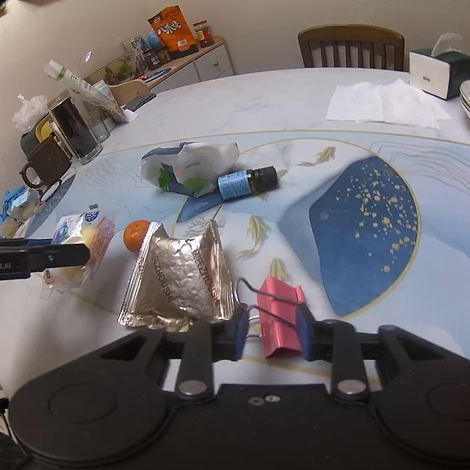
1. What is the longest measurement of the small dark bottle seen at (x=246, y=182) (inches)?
About 2.4 inches.
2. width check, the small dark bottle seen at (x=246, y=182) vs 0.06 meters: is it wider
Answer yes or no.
No.
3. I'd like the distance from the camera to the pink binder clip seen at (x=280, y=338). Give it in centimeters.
About 15.5 centimeters.
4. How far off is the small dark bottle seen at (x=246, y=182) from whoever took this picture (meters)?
About 0.267 meters.
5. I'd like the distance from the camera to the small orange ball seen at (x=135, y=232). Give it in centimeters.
About 24.5 centimeters.
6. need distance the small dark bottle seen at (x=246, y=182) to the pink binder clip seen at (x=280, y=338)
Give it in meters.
About 0.167 meters.
